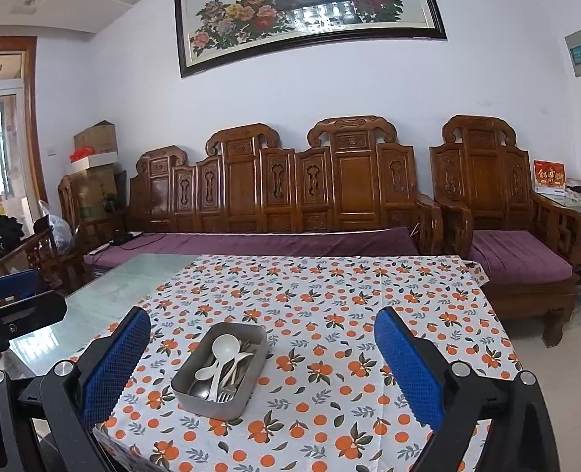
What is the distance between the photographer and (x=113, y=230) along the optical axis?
1.86 m

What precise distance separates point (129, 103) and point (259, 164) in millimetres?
1361

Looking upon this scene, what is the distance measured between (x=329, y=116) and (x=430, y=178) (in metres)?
0.71

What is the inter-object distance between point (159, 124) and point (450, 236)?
82.07 inches

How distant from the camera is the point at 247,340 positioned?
0.56 m

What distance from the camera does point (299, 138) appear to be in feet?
5.38

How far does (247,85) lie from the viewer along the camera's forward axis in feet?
5.26

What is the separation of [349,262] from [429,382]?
33.84 inches

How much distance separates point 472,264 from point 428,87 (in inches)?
42.18

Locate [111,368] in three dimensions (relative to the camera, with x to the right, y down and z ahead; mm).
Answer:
(-60, 46, 72)

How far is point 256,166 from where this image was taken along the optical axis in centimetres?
168.8

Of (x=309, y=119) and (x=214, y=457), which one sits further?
(x=309, y=119)

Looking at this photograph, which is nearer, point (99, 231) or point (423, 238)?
point (423, 238)

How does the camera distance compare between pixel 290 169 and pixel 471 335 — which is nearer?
pixel 471 335

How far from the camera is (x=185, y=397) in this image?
367 mm

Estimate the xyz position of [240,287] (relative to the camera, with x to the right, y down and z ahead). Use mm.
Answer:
(-150, 156, 820)

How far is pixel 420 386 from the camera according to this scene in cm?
7.6

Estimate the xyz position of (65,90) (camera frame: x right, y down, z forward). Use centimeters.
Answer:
(-203.4, -136.2, 164.6)

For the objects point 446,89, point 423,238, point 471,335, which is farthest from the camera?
point 446,89

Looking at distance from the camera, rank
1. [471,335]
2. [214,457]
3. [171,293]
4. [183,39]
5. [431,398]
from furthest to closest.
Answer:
[183,39] → [171,293] → [471,335] → [214,457] → [431,398]

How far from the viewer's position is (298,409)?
39.2 cm

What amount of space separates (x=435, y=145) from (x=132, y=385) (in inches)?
68.62

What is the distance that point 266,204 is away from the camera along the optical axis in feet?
5.57
